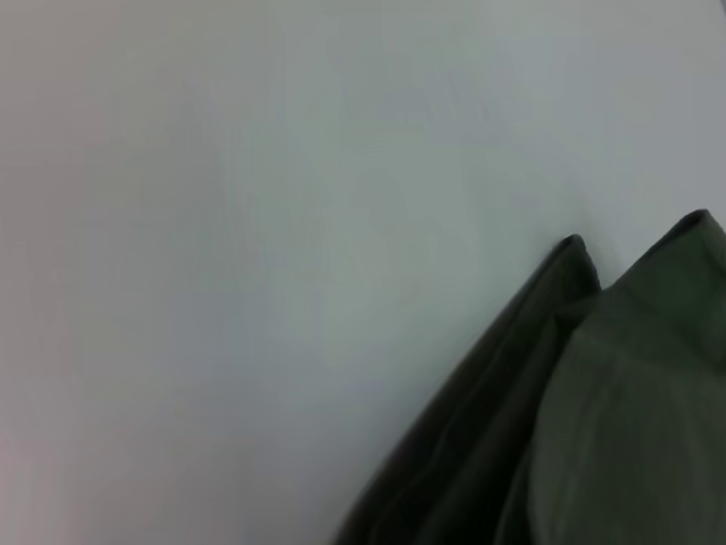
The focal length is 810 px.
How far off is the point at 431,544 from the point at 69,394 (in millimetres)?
113

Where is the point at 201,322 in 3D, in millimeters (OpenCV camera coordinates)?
(-39, 12, 196)

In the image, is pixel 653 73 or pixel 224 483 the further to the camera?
pixel 653 73

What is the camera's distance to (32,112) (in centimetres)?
18.1

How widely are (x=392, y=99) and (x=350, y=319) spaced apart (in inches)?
3.91

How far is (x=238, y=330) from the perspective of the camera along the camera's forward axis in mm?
204

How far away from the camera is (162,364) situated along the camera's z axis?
183mm

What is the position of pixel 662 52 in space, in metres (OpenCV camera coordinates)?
(0.211, -0.155, 0.586)

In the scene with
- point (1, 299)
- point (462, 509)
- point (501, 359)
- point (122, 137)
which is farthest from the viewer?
point (501, 359)

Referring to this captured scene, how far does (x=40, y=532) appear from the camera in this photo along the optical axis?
0.15 m

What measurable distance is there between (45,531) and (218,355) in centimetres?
5.9

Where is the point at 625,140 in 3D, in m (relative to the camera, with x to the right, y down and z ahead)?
(0.148, -0.075, 0.467)

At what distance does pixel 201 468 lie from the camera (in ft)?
0.59

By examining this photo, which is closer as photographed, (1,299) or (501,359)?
(1,299)

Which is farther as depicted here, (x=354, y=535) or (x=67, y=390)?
(x=354, y=535)

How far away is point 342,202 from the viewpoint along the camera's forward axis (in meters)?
0.25

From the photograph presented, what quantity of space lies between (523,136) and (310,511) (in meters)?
0.22

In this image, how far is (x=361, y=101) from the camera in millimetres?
282

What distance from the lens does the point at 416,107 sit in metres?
0.31

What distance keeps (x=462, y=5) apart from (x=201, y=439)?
25.6 cm

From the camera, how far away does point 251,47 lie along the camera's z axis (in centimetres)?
24.8

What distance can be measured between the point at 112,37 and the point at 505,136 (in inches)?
7.72

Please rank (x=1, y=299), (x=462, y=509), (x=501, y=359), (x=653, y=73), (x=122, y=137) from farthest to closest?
(x=653, y=73) > (x=501, y=359) > (x=462, y=509) > (x=122, y=137) > (x=1, y=299)
